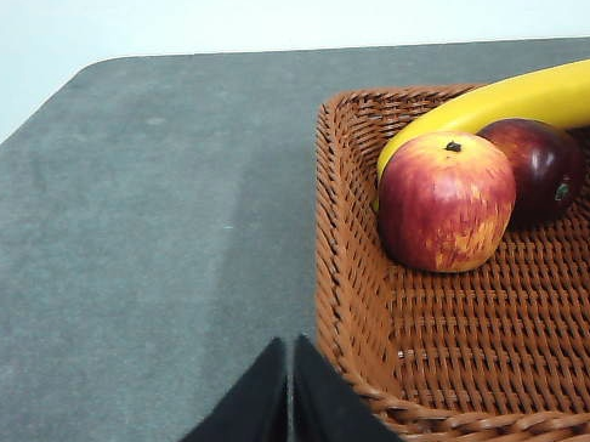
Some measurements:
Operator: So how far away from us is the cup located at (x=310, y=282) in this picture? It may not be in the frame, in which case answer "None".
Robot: None
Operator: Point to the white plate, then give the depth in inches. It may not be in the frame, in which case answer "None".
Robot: None
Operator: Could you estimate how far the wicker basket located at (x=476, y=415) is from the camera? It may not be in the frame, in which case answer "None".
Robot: 6.7 inches
